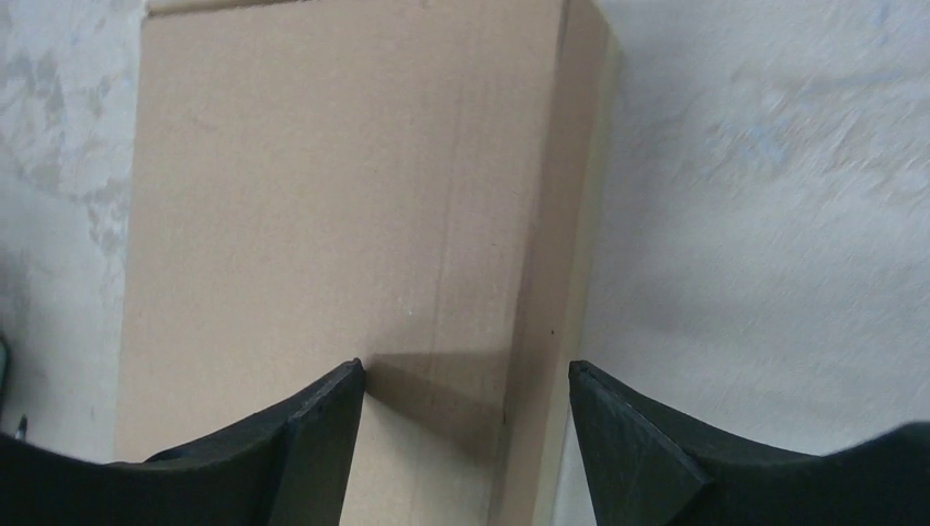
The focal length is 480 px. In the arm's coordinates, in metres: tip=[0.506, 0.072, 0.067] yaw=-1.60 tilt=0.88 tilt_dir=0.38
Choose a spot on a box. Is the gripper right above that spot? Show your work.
Box: at (373, 132)
Spot straight below the gripper: (467, 353)
Gap right in the picture ~ -0.025 m
Gap up in the picture ~ 0.067 m
Picture right, in the arm's axes = (cos(yaw), sin(yaw)) = (cos(-1.60), sin(-1.60)) = (-0.029, -1.000)
Picture up, in the arm's axes = (-sin(yaw), cos(yaw)) = (1.000, -0.029)
Move = gap right * picture right + gap up * picture up = -0.025 * (-0.029, -1.000) + 0.067 * (1.000, -0.029) = (0.068, 0.023) m
New position = tip + move = (0.506, 0.072) + (0.068, 0.023) = (0.574, 0.095) m
Length of the move = sqrt(0.068**2 + 0.023**2) = 0.072 m
Lined up (within 0.02 m)? 0.072 >= 0.02, so no
